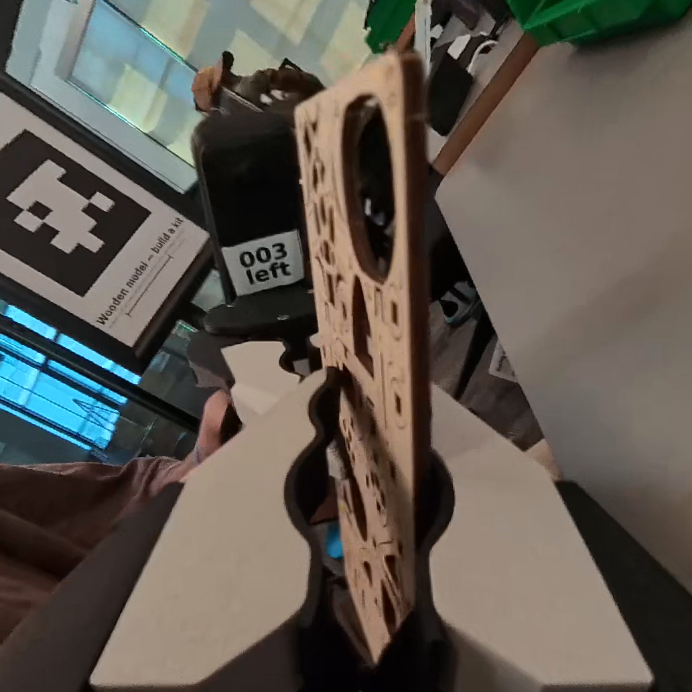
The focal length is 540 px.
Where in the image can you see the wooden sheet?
(370, 345)

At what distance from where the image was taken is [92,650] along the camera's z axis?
0.064 meters

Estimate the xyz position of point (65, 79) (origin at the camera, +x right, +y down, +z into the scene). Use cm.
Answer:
(-234.5, -215.4, 513.7)

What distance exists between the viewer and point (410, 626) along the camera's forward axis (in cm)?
9.9

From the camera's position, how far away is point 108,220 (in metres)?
0.664

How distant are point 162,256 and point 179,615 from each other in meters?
0.654

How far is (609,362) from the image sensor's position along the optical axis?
24.7cm

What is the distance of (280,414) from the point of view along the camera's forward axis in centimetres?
11.3

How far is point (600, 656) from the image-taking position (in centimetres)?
5.9

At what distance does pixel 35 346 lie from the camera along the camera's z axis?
1560 millimetres

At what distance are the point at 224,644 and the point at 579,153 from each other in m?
0.436

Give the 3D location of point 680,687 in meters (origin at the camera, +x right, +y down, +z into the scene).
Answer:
(0.039, 0.040, 0.055)

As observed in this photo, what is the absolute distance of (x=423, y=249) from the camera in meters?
0.085
